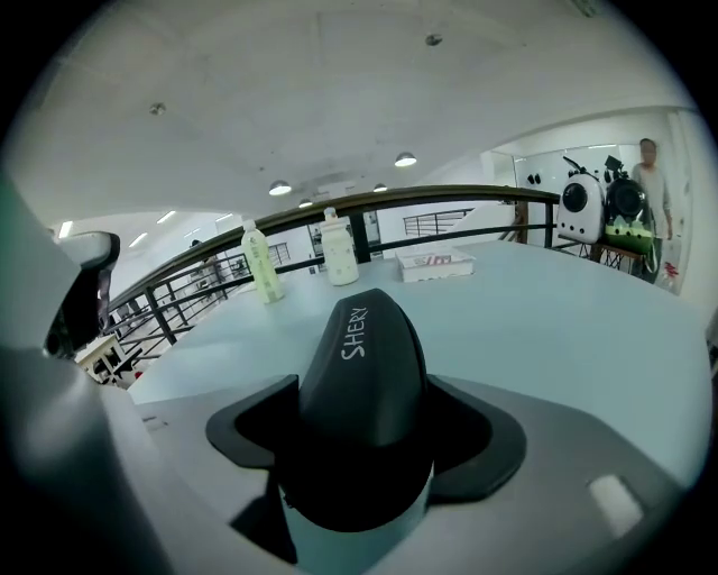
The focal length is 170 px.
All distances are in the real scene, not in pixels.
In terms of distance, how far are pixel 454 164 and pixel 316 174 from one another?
170.30 inches

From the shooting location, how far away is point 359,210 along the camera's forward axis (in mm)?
668

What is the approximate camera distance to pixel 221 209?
364.4 centimetres

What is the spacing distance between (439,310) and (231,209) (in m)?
5.936

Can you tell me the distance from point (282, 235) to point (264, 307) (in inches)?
308.92

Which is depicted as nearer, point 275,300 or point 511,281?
point 511,281

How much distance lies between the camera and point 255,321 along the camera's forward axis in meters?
0.337

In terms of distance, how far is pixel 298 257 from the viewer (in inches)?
306.65

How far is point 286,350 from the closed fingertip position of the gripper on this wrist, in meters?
0.156

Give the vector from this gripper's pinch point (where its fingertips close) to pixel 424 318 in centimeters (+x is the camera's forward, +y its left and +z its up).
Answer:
(12.7, -10.3, 1.3)

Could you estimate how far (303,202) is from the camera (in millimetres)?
6088

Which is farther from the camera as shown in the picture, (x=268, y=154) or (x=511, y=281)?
(x=268, y=154)

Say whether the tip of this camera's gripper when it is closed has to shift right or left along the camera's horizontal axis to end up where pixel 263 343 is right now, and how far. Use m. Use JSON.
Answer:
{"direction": "left", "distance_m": 0.152}

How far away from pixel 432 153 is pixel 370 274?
219.05 inches

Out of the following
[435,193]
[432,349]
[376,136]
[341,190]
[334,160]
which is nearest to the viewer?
[432,349]

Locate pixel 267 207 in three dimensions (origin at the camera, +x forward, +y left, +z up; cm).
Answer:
(551.8, 339.8, 314.3)

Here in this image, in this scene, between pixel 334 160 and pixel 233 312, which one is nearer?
pixel 233 312

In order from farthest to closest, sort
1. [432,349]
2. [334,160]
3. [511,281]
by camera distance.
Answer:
[334,160] > [511,281] > [432,349]

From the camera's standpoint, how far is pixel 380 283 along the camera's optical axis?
39.8 centimetres

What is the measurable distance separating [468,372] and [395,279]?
29.1 cm

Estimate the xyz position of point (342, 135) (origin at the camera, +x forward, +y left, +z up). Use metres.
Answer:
(3.431, 0.397, 4.008)

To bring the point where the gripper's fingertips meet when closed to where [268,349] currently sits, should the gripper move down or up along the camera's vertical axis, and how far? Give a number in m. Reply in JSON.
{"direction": "down", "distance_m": 0.038}

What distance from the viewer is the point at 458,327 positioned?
0.199 metres

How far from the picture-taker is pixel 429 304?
266 mm

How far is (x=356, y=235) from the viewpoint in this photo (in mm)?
715

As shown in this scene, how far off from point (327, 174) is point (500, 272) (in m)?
6.582

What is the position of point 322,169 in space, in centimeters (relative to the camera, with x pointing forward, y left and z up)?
(482.6, 117.9, 404.0)
